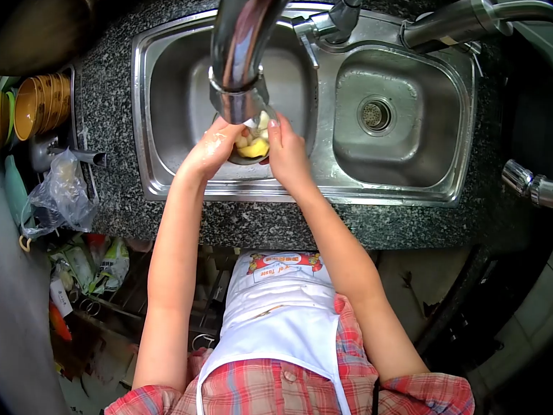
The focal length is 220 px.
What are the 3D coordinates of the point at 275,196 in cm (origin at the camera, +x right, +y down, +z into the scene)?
(-0.3, -2.1, 40.6)

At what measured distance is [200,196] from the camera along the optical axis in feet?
0.99

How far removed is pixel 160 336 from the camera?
0.22m

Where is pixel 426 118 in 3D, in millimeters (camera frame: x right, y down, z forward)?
(380, -234, 437)

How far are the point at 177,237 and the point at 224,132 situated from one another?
0.15 metres

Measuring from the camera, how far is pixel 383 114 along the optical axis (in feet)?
1.65

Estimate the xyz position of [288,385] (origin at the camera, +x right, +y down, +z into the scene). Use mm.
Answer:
(8, 150, 141)

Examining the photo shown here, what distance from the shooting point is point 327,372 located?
0.558ft

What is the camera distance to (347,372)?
0.584 ft

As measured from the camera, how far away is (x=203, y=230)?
1.473 ft

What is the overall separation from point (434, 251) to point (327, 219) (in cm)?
69.2

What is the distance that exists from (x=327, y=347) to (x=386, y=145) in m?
0.49

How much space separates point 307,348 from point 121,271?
113.7cm

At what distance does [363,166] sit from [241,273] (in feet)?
1.28

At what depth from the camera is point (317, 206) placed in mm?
315

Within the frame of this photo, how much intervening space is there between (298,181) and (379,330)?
0.789 ft

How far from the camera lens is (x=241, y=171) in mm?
450

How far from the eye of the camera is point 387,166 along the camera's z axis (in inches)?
18.64
